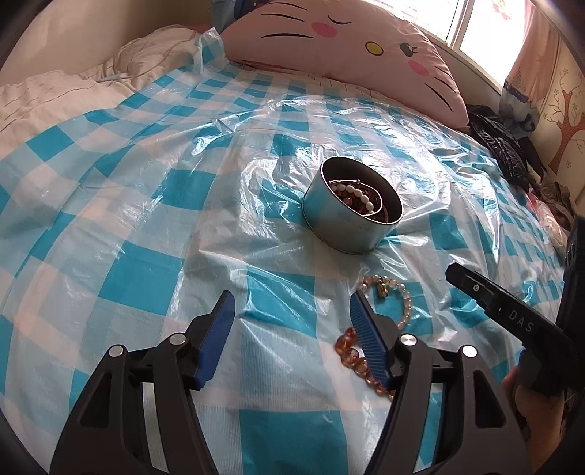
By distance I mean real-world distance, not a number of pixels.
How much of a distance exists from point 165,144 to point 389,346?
0.289 m

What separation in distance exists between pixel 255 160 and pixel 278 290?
162 millimetres

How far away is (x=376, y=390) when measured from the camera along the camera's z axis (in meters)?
0.120

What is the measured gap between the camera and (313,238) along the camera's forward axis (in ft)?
0.681

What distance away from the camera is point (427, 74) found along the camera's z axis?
1.939 feet

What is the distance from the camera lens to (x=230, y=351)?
0.363ft

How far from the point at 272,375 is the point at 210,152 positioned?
0.836ft

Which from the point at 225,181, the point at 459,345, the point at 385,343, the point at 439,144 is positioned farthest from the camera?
the point at 439,144

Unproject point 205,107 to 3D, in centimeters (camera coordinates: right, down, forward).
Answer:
(-16.7, -25.6, 36.5)

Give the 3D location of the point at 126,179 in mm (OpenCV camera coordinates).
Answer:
(-165, -59, 178)

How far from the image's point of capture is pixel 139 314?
0.116 meters

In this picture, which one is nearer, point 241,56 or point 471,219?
point 471,219

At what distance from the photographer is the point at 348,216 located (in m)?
0.183

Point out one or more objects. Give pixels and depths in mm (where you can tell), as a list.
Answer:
- round metal tin (350,216): 182 mm
- blue-and-white checked plastic sheet (153,204): 184 mm
- amber bead bracelet (353,356)
- pale pink bead bracelet (396,292)
- white duvet (55,95)

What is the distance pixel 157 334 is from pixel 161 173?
173 mm

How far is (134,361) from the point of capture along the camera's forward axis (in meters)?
0.062

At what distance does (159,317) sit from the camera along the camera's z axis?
122mm

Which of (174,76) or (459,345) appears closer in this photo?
(459,345)
